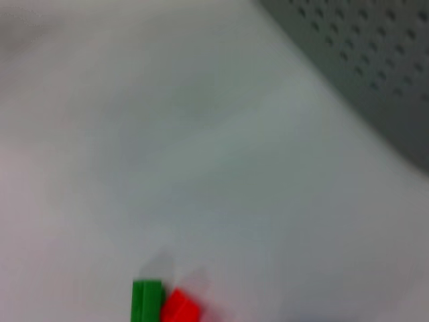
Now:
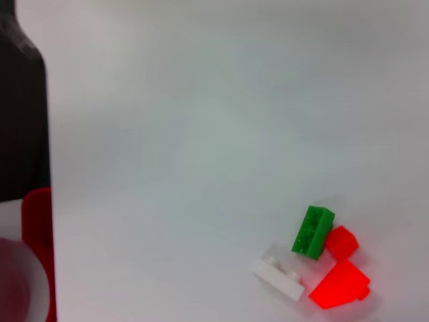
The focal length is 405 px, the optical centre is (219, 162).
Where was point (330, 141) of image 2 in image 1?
[136, 191]
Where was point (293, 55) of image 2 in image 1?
[62, 107]
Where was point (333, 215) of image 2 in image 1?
[159, 283]
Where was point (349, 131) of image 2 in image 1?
[153, 171]
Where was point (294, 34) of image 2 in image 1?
[56, 83]
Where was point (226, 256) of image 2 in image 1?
out of view
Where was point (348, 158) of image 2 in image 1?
[162, 203]
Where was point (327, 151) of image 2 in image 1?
[136, 205]
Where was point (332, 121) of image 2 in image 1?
[131, 166]
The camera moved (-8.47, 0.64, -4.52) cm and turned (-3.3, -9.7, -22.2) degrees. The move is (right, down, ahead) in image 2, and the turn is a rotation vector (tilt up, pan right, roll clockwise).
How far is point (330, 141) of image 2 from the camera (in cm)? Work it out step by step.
Match in image 1: (136, 191)
Lens distortion: small
Without the rotation = (136, 191) rotated by (3.3, 9.7, 22.2) degrees = (204, 148)
Disparity in x = 204 - 330 = -126 px
Pixels from centre = 204 - 219 = -15 px
Depth = (focal length * move right - pixels from centre * move ahead) / disparity = (405 * (-8.47) - (-15) * (-4.52)) / (-126) = (-3430.35 - 67.8) / (-126) = -3498.15 / (-126) = 27.8 cm
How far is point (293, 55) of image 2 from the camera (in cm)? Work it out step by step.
Match in image 1: (62, 107)
Lens distortion: small
Without the rotation = (62, 107) rotated by (3.3, 9.7, 22.2) degrees = (169, 46)
Disparity in x = 169 - 293 = -124 px
Pixels from centre = 169 - 219 = -50 px
Depth = (focal length * move right - pixels from centre * move ahead) / disparity = (405 * (-8.47) - (-50) * (-4.52)) / (-124) = (-3430.35 - 226) / (-124) = -3656.35 / (-124) = 29.5 cm
